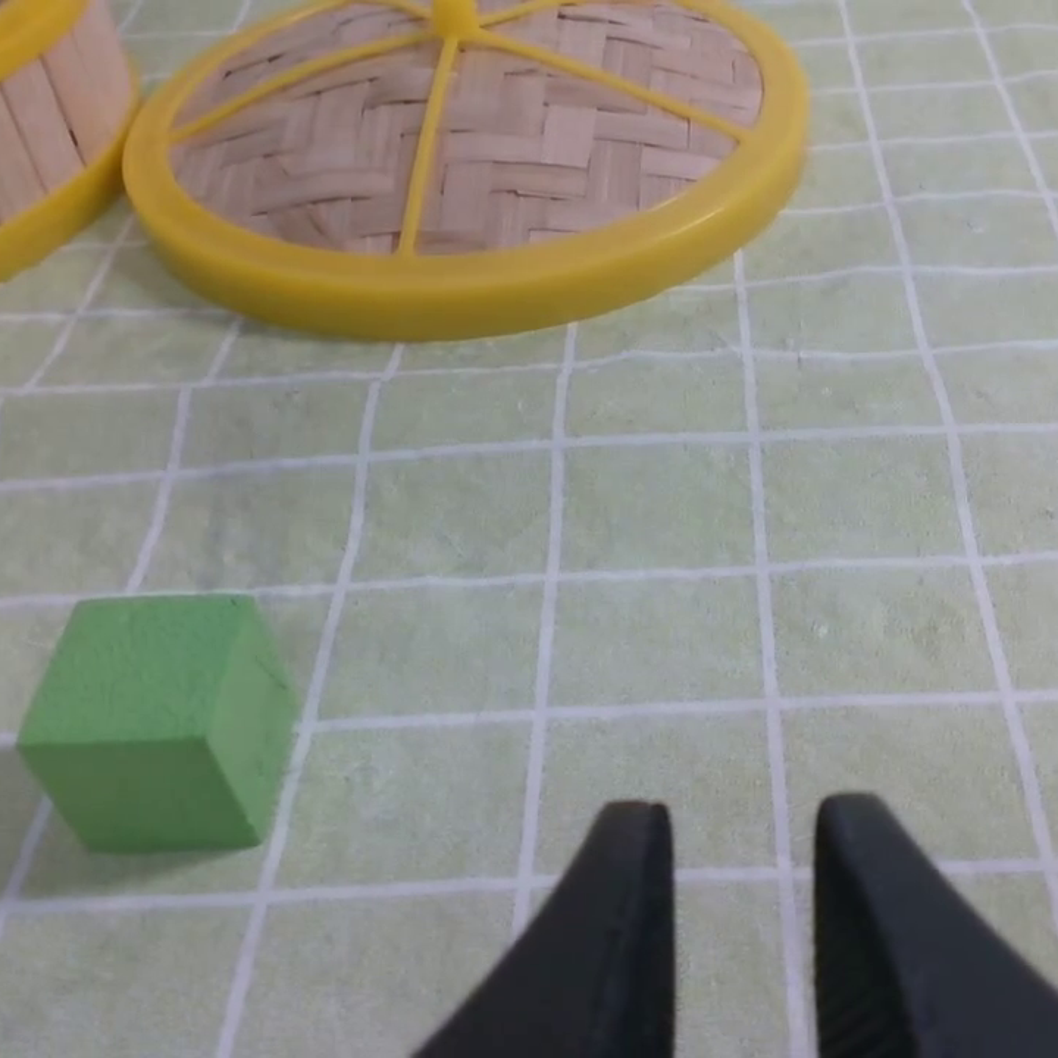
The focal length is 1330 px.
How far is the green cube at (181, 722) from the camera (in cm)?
24.7
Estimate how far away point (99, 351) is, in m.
0.373
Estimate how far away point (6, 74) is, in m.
0.386
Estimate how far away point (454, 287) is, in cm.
36.1
